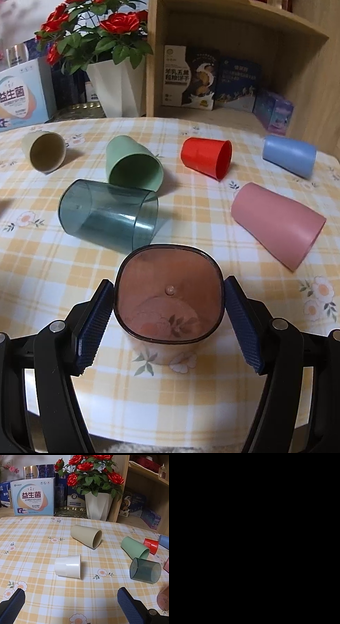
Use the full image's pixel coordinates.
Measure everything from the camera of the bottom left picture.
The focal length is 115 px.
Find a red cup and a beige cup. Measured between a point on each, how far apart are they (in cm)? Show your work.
Red cup: at (151, 545), depth ~ 39.9 cm
Beige cup: at (86, 538), depth ~ 38.5 cm
Offset in the image plane ~ 29.1 cm
Depth offset = 39.9 - 38.5 = 1.4 cm
Straight-line distance = sqrt(offset in the image plane**2 + depth offset**2) = sqrt(29.1**2 + 1.4**2) = 29.1 cm
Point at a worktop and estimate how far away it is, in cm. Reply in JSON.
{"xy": [37, 536], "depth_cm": 45.2}
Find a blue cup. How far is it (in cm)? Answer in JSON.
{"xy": [167, 542], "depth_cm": 45.0}
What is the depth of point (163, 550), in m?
0.45
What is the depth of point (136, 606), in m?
0.07
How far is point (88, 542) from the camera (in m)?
0.39
